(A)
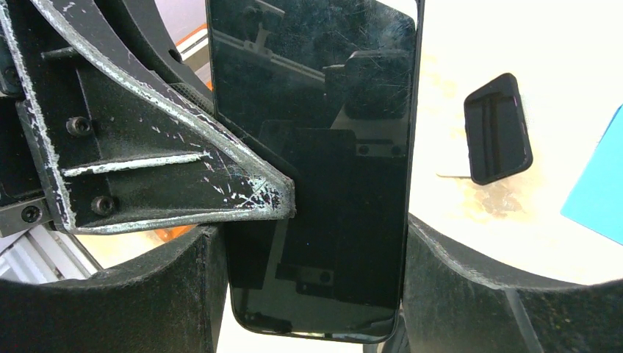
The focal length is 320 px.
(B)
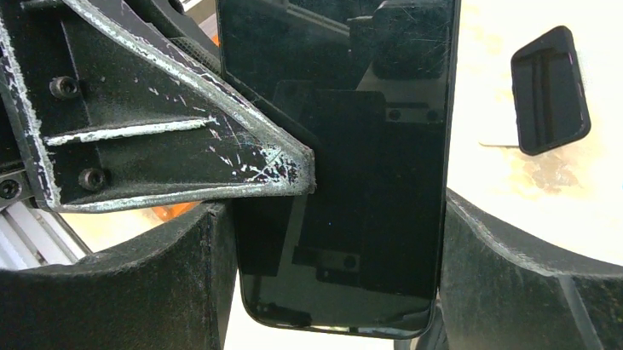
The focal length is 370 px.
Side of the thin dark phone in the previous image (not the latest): right.
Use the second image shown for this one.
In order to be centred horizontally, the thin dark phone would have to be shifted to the left.
